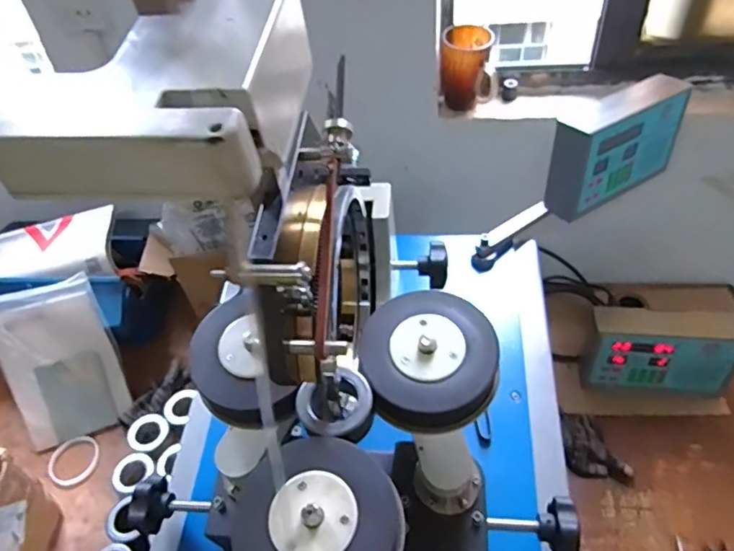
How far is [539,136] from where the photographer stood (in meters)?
0.924

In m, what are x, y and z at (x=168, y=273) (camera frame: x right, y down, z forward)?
(-0.359, -0.003, 0.996)

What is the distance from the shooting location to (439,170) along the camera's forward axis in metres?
1.002

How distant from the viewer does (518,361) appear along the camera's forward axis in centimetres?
76.4

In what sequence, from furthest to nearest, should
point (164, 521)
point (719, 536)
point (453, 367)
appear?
point (719, 536) → point (164, 521) → point (453, 367)

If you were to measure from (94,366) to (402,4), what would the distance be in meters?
0.797

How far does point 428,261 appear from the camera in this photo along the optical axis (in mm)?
717

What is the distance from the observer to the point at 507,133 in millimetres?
943

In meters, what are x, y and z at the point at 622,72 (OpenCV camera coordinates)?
(0.427, -0.339, 0.918)

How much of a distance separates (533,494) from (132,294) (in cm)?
76.7

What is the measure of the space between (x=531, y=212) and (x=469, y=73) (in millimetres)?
246

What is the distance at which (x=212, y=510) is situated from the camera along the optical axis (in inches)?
23.79

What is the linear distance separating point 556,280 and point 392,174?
386mm

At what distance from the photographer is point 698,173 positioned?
97.7 cm

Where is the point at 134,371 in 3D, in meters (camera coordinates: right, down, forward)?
(-0.425, 0.175, 1.005)

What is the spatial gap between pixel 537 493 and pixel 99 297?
30.68 inches

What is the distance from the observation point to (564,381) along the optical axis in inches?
38.00

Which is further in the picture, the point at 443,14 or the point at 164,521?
the point at 443,14

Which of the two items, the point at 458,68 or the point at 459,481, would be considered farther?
the point at 458,68

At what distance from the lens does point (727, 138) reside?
3.023ft

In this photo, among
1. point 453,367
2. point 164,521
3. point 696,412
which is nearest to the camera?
point 453,367

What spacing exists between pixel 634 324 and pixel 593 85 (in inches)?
16.13

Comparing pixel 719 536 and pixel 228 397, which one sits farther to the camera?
pixel 719 536
